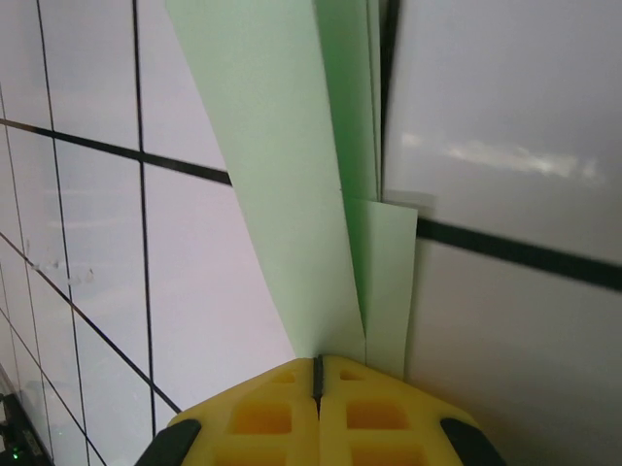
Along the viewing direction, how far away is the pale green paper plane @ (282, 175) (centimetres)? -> Roughly 8.7 cm.
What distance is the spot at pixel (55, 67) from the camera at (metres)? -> Roughly 0.184 m.
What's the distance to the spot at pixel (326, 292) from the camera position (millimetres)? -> Roughly 88 mm.
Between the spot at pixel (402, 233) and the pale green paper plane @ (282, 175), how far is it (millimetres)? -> Roughly 30 mm.
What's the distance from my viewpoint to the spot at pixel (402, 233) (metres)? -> Roughly 0.074 m.
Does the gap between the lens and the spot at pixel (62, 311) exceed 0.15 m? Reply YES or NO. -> YES.
